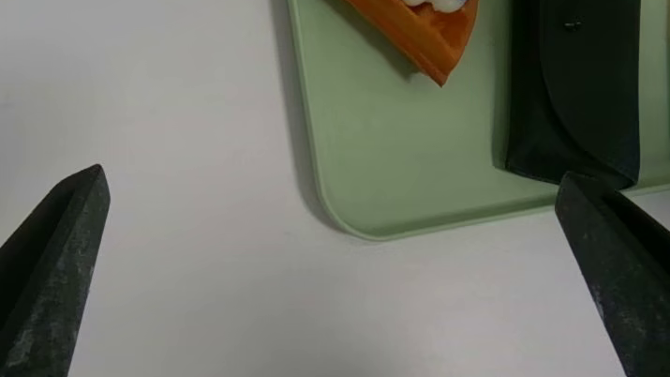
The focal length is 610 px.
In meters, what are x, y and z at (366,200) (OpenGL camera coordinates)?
(0.016, -0.007, -0.330)

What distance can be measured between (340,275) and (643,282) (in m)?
0.233

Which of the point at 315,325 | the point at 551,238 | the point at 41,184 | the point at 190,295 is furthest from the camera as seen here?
the point at 551,238

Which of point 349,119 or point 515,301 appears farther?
point 515,301

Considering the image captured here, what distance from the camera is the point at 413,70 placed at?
1.132 ft

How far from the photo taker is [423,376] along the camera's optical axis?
0.339m

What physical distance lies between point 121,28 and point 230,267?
0.428 ft

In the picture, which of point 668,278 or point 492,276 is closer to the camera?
point 668,278

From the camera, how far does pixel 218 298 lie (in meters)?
0.301

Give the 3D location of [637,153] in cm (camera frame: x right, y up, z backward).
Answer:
(16.5, 1.9, -34.6)

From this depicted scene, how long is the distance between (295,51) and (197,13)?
0.054 metres

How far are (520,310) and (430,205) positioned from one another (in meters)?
0.086

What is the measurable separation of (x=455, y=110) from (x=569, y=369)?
0.561 feet

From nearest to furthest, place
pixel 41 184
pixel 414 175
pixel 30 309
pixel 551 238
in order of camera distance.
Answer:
pixel 30 309 → pixel 41 184 → pixel 414 175 → pixel 551 238

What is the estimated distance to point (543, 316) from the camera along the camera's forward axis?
1.210 feet

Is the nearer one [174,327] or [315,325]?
[174,327]

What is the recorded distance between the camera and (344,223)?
0.313 metres

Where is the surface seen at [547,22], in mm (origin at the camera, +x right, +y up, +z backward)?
(115, 90, -343)

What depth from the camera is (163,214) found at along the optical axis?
11.55 inches

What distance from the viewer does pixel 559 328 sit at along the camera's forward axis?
1.223 feet

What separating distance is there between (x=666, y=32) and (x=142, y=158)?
0.342m

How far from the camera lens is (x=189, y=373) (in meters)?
0.293

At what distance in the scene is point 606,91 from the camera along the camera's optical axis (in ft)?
1.131
